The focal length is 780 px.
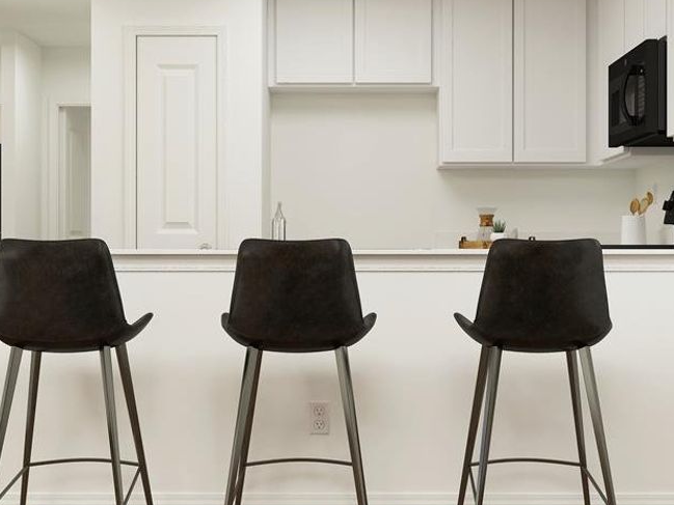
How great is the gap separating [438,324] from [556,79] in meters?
2.32

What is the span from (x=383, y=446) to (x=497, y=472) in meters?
0.42

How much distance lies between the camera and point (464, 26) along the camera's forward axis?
4493 millimetres

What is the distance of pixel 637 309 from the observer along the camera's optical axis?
278cm

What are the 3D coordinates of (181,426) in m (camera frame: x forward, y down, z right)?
(2.79, 0.62, -0.56)

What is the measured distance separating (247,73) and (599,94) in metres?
2.00

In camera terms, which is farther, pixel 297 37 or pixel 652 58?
pixel 297 37

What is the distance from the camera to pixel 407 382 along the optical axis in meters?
2.79

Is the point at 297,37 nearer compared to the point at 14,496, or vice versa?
the point at 14,496

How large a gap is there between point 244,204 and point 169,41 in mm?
974

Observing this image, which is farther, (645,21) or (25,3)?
(25,3)

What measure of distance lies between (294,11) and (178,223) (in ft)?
4.60

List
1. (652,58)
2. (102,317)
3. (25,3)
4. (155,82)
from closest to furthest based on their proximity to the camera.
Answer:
1. (102,317)
2. (652,58)
3. (155,82)
4. (25,3)

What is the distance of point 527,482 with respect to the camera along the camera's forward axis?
2.79 metres

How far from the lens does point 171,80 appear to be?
4269mm

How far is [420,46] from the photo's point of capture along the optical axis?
4.50 m

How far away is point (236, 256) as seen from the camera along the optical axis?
9.03ft

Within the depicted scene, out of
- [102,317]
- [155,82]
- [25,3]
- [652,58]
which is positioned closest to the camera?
[102,317]

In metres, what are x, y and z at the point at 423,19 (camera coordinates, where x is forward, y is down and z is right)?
(4.49, -1.36, 0.50)

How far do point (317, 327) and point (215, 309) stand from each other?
1.87 ft

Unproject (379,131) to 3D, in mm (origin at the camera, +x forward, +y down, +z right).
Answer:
(4830, -756, 266)

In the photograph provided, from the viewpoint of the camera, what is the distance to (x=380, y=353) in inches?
110

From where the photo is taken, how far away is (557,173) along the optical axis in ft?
15.8
